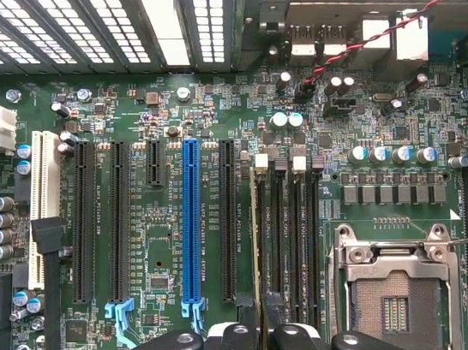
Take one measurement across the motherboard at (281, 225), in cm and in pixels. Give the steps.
Real size: about 26.5 cm
Edges: (12, 234), (464, 219)
Size in the image = sqrt((464 - 12)^2 + (234 - 219)^2) = 452 px
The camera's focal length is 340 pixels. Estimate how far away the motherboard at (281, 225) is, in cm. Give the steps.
Depth = focal length * real size / size in the image = 340 * 26.5 / 452 = 19.9 cm
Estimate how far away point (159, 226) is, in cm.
19.6
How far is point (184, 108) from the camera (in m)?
0.200
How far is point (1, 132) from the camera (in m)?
0.183
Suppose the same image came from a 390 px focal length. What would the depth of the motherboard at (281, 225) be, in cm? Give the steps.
Depth = focal length * real size / size in the image = 390 * 26.5 / 452 = 22.9 cm
